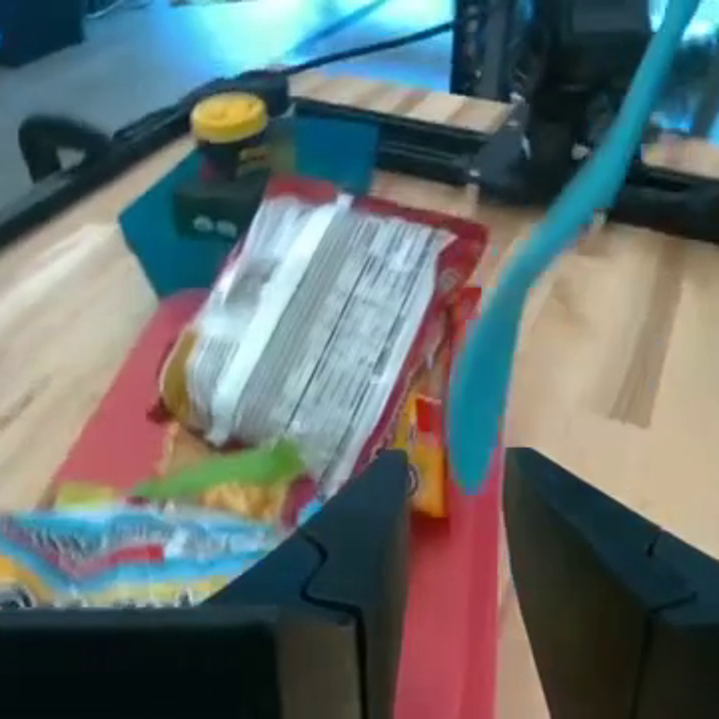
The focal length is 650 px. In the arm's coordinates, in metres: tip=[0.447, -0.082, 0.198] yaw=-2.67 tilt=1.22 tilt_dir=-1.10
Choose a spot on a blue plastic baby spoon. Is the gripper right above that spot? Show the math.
Blue plastic baby spoon: pixel (608, 162)
Where the gripper would land: below the picture
Gap right in the picture ≈ 0.035 m
Gap up in the picture ≈ 0.068 m
Picture right, in the arm's axes = (cos(yaw), sin(yaw)) = (cos(-2.67), sin(-2.67)) = (-0.891, -0.454)
Picture up, in the arm's axes = (-sin(yaw), cos(yaw)) = (0.454, -0.891)
Move = gap right × picture right + gap up × picture up = 0.035 × (-0.891, -0.454) + 0.068 × (0.454, -0.891) = (0.000, -0.076) m
Goal = tip + move = (0.447, -0.082) + (0.000, -0.076) = (0.447, -0.158) m
Distance to move = √(0.000² + (-0.076)²) = 0.076 m
Lined up (within 0.02 m)? 0.076 ≥ 0.02, so no
